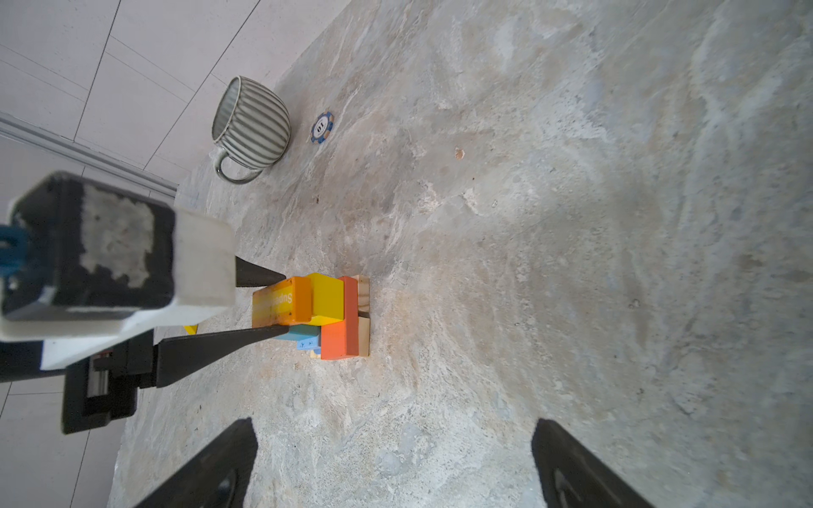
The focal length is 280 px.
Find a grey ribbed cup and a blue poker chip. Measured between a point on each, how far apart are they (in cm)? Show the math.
Grey ribbed cup: pixel (253, 123), depth ≈ 35.9 cm
Blue poker chip: pixel (322, 125), depth ≈ 35.9 cm
Offset across the image ≈ 8.8 cm
Depth offset = 35.9 − 35.9 = 0.0 cm
Straight-line distance = √(offset across the image² + depth offset²) = √(8.8² + 0.0²) = 8.8 cm
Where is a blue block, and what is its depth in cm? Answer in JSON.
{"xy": [302, 333], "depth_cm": 22.5}
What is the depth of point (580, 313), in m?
0.155
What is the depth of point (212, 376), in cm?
39.9
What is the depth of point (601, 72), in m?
0.175
